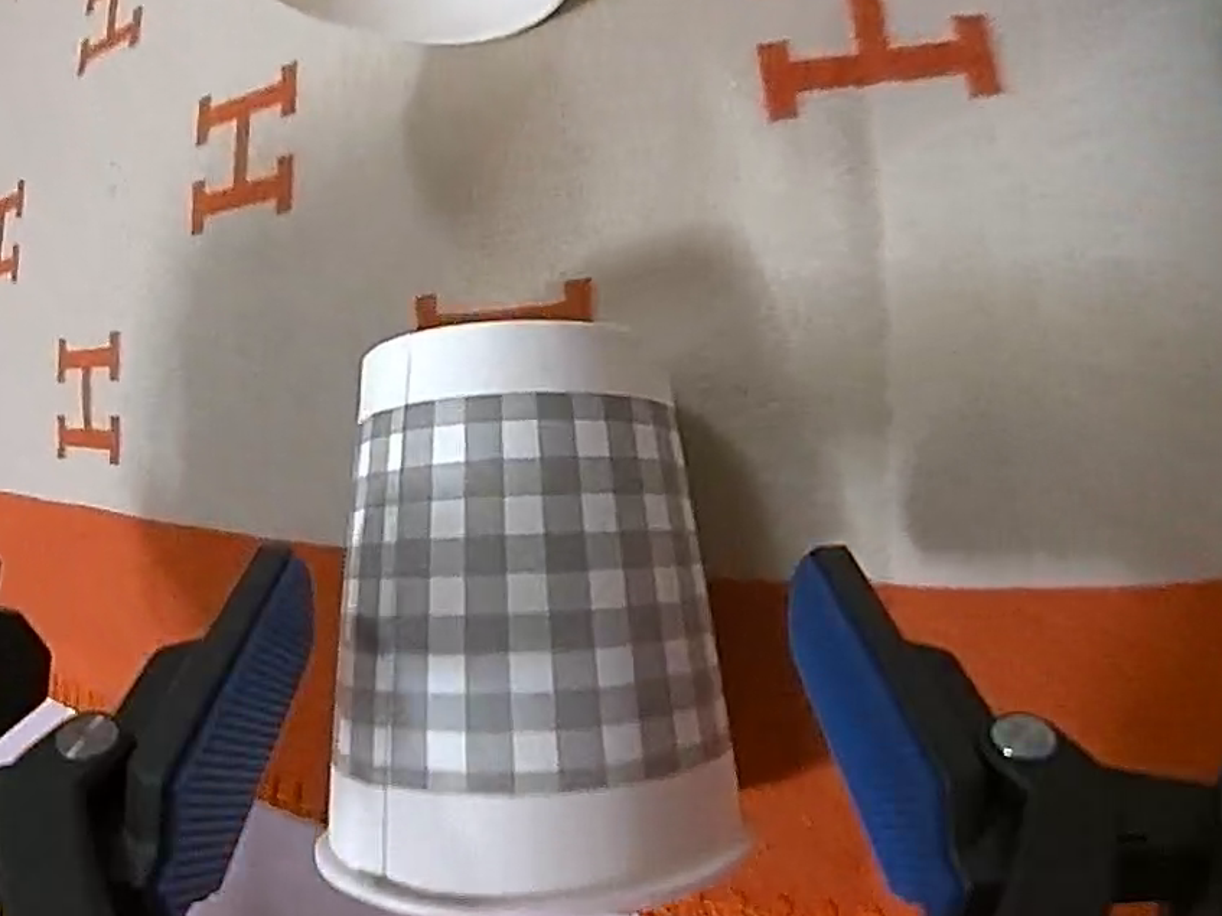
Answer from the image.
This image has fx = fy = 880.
[request] Quick one: is the white cup at column 528, row 719 under 9.3 cm wide?
[reply] Yes.
